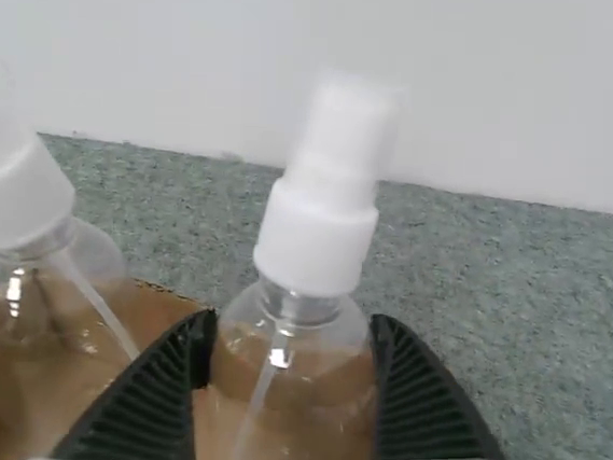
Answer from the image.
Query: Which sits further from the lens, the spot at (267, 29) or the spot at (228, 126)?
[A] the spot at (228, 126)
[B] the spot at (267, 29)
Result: A
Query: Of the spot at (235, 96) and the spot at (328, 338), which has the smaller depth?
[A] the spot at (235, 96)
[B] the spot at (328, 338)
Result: B
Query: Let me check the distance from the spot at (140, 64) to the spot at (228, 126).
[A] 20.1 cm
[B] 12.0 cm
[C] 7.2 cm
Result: C
